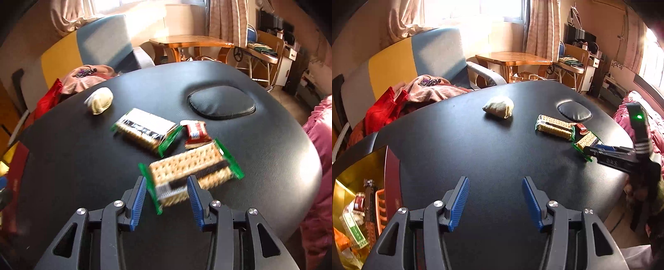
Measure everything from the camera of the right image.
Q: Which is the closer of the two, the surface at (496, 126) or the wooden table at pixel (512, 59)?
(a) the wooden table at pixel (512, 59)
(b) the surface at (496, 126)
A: (b)
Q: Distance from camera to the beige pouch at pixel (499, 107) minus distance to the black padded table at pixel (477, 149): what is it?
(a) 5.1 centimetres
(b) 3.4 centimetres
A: (a)
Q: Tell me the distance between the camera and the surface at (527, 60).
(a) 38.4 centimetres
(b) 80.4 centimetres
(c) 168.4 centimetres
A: (b)
